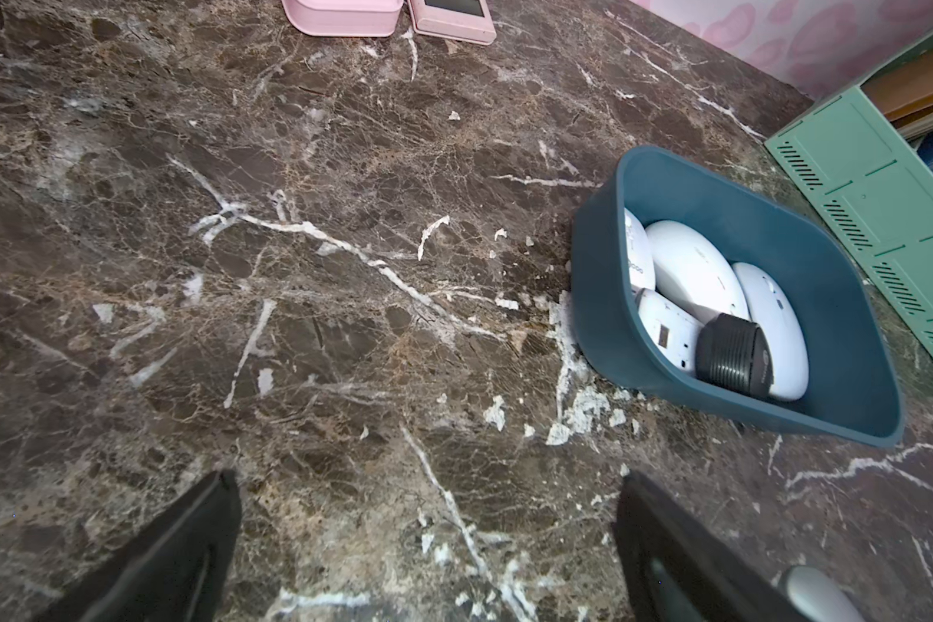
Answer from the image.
finger-to-white mouse at (769, 306) gap = 14 inches
